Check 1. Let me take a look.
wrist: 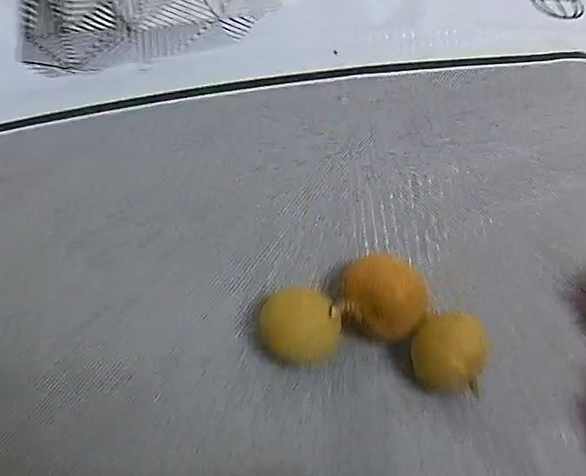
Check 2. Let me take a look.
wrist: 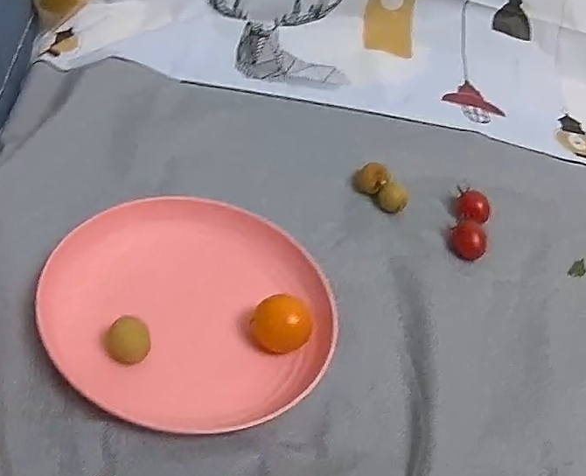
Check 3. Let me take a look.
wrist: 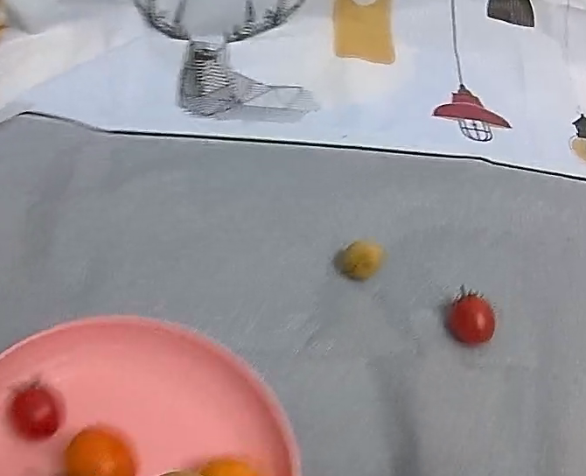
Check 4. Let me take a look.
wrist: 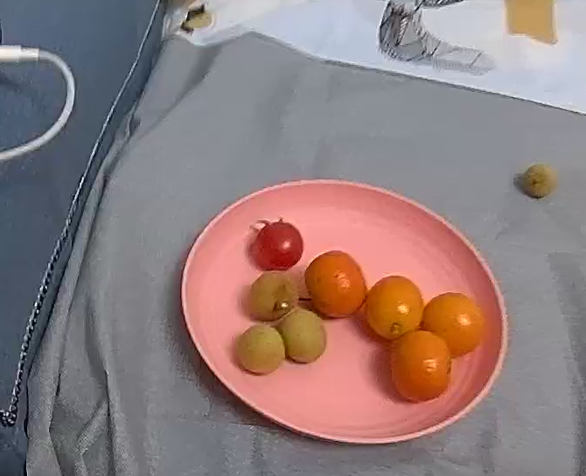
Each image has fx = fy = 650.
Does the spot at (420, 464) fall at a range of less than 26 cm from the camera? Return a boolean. false
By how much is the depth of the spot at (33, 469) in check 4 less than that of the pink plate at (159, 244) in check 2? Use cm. 18.5 cm
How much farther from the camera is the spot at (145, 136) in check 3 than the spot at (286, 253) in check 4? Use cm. 11.6 cm
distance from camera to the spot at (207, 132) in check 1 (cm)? 26.7 cm
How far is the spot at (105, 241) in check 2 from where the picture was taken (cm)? 46.0 cm
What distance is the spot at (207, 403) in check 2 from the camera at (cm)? 39.4 cm
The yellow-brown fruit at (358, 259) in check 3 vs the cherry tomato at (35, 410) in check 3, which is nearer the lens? the cherry tomato
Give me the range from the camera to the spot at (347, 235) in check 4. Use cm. 44.5 cm
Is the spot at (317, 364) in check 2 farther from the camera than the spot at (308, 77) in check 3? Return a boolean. false
